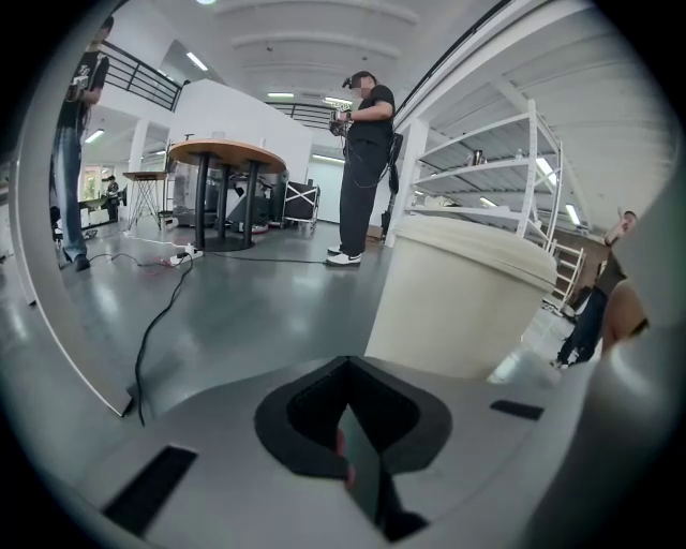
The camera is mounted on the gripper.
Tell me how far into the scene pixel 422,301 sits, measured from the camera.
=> That's 24.1 centimetres.
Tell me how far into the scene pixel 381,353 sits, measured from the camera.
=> That's 33.2 centimetres.
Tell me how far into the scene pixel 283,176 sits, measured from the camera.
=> That's 231.0 centimetres.
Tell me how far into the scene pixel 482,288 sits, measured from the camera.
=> That's 16.1 centimetres.
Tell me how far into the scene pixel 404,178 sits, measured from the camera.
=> That's 240.7 centimetres.
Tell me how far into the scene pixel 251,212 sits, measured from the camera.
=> That's 123.2 centimetres.
